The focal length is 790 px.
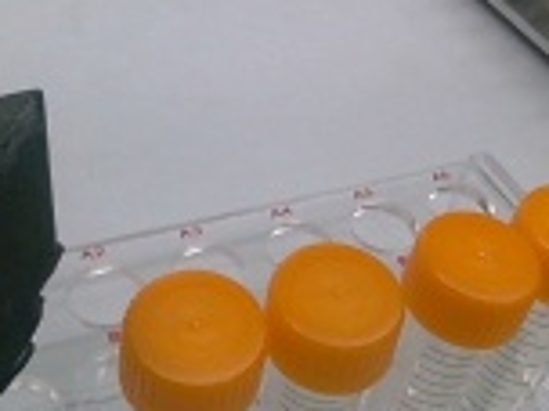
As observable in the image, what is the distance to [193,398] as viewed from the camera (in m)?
0.11

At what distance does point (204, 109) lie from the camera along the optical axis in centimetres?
33.8

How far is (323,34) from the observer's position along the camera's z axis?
39.1cm

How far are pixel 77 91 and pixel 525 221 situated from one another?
9.50 inches

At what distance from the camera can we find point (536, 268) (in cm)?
12.9

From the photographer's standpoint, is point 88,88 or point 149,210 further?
point 88,88

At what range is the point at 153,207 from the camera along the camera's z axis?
0.29m

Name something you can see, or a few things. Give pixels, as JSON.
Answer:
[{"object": "clear tray", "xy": [323, 236]}]

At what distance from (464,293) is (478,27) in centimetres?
32.1

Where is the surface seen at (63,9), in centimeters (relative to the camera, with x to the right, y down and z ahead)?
(-10.5, -9.7, 37.7)

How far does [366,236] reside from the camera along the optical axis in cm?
20.3

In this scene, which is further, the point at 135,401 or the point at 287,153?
the point at 287,153

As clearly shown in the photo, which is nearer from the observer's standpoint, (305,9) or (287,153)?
(287,153)

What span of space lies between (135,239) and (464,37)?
0.27m

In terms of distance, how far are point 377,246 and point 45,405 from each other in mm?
88

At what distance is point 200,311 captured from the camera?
113 millimetres

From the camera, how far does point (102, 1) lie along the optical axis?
1.271 feet

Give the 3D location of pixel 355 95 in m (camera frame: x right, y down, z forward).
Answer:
(0.037, -0.051, 0.359)
